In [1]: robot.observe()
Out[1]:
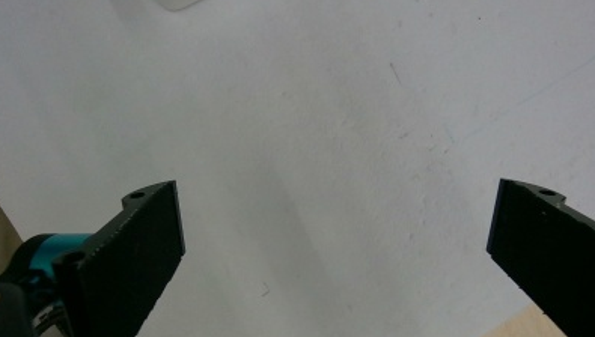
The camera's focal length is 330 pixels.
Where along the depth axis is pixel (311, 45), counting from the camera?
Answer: 19.9 centimetres.
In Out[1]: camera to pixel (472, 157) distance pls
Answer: 21.0 centimetres.
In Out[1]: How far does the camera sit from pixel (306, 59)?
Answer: 19.9 centimetres.
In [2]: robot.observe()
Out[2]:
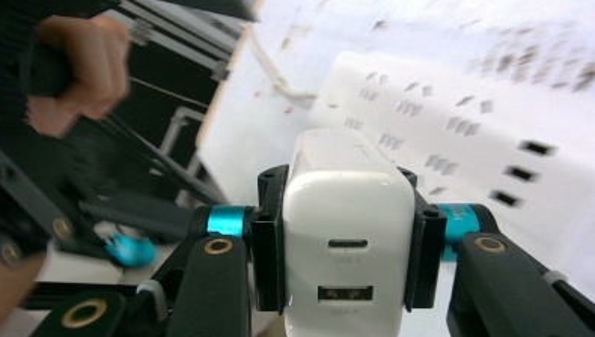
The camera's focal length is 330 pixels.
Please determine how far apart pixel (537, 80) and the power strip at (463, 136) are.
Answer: 5.7 centimetres.
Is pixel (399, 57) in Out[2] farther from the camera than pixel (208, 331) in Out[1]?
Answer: Yep.
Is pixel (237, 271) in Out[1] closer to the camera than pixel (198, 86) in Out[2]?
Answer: Yep.
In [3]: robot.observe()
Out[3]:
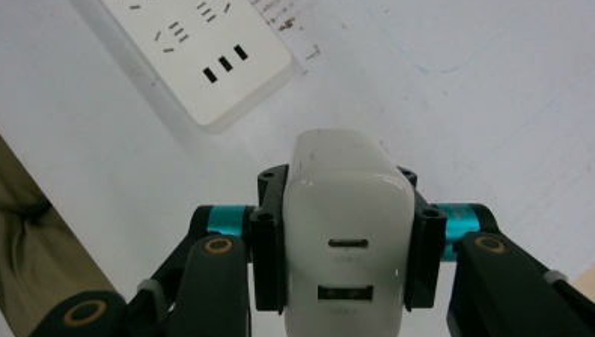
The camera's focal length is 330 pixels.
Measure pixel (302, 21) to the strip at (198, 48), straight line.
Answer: 9.0 centimetres.
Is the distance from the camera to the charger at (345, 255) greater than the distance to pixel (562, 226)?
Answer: Nope.
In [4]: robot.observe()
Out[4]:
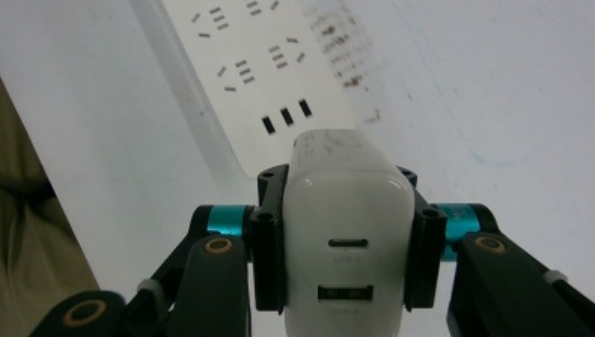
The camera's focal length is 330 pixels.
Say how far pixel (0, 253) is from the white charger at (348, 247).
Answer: 41.9 centimetres.
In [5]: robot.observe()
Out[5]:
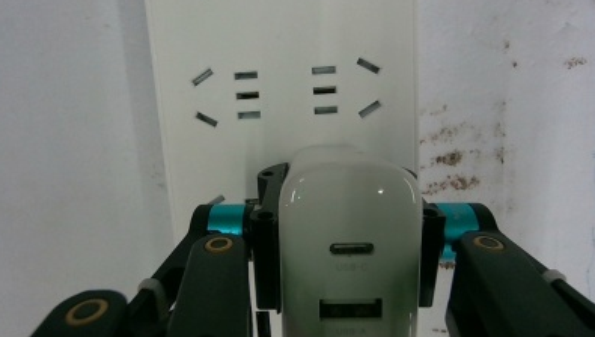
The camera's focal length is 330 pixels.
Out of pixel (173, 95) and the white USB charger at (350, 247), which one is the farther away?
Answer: Pixel (173, 95).
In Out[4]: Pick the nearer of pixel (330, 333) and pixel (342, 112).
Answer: Pixel (330, 333).
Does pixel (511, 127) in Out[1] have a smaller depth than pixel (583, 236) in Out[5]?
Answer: Nope.
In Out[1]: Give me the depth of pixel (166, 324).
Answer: 18.7 centimetres.
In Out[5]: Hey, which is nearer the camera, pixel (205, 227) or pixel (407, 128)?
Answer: Pixel (205, 227).
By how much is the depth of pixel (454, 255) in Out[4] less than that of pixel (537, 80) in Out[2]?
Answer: 10.7 centimetres.
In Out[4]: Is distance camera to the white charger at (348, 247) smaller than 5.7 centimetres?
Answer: Nope.
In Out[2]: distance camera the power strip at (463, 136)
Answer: 18.4 centimetres.
